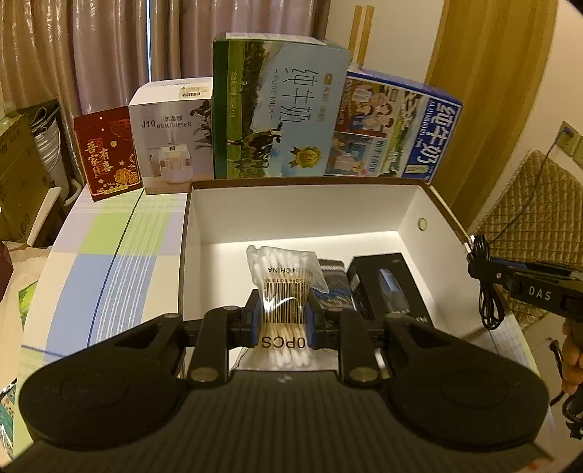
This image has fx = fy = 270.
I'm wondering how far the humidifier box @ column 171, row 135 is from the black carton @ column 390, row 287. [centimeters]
About 38.8 cm apart.
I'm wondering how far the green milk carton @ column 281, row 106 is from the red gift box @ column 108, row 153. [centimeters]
About 30.3 cm apart.
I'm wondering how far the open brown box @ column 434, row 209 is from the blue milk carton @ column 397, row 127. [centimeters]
About 20.6 cm apart.
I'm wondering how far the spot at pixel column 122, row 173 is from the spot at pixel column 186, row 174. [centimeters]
About 12.6 cm apart.
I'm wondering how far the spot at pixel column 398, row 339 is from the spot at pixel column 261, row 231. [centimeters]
About 32.7 cm apart.
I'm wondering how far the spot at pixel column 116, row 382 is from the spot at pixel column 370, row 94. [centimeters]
About 50.6 cm apart.
